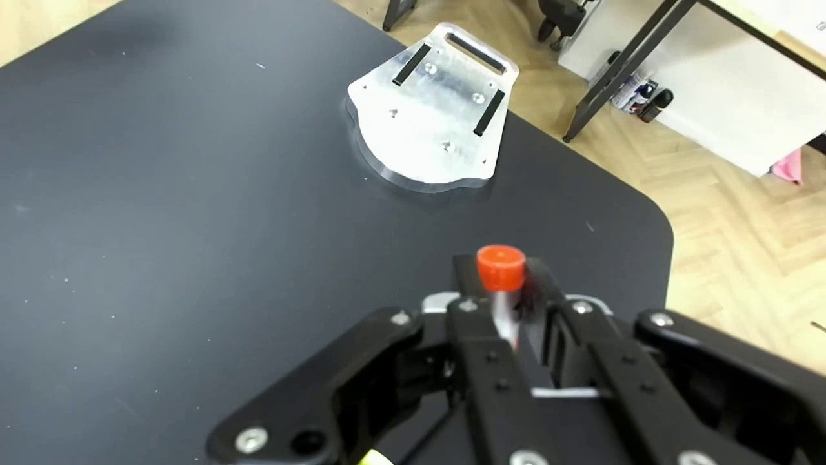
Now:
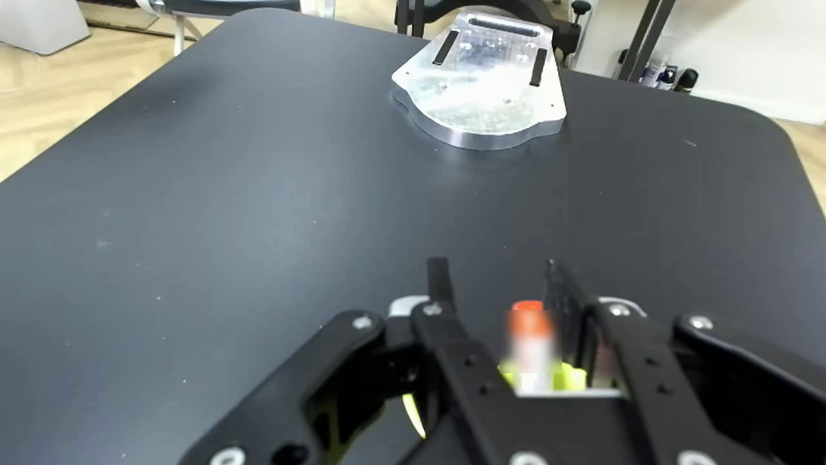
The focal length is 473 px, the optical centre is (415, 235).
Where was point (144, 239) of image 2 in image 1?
[64, 213]
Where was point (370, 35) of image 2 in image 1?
[346, 22]
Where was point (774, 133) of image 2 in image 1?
[661, 227]
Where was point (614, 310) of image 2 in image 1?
on the gripper
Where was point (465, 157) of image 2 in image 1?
[391, 193]
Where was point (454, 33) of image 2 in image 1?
[426, 49]
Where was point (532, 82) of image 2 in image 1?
[476, 130]
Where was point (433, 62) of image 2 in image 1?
[394, 80]
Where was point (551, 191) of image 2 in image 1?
[452, 247]
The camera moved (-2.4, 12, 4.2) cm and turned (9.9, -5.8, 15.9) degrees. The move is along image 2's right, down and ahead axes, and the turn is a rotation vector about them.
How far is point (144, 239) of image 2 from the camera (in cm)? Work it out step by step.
In image 1: (64, 213)
Lens distortion: small
Corrected for the turn = (64, 213) rotated by (-9.9, 5.8, -15.9) degrees = (144, 380)
Shift in y = 380 - 239 = 141 px
Pixels from centre = 380 - 235 = 145 px
Depth = (focal length × move down - pixels from centre × move ahead) / shift = (473 × 12 - 145 × 4.2) / 141 = (5676 - 609) / 141 = 5067 / 141 = 35.9 cm
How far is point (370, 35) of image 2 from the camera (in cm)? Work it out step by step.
In image 1: (346, 22)
Lens distortion: small
Corrected for the turn = (346, 22) rotated by (-9.9, 5.8, -15.9) degrees = (355, 134)
Shift in y = 134 - 35 = 99 px
Pixels from centre = 134 - 235 = -101 px
Depth = (focal length × move down - pixels from centre × move ahead) / shift = (473 × 12 - (-101) × 4.2) / 99 = (5676 - (-424.2)) / 99 = 6100.2 / 99 = 61.6 cm
